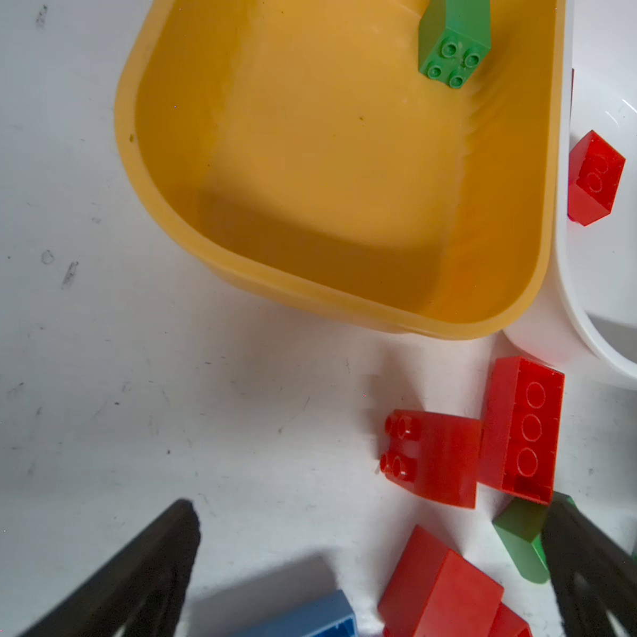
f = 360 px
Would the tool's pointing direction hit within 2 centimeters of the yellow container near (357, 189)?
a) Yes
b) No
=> b
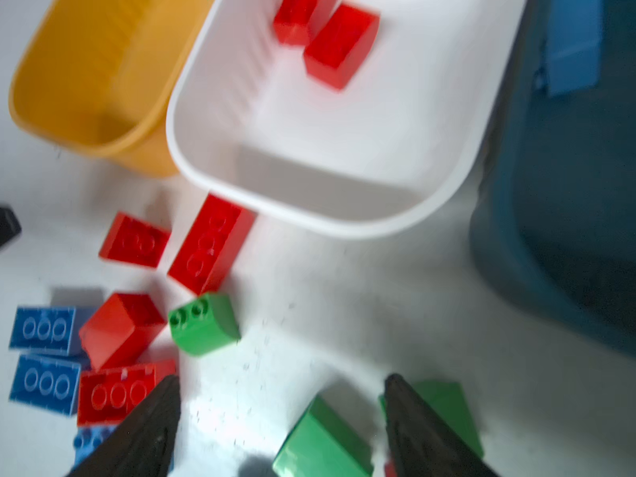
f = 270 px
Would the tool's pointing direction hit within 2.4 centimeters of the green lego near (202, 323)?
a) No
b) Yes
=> a
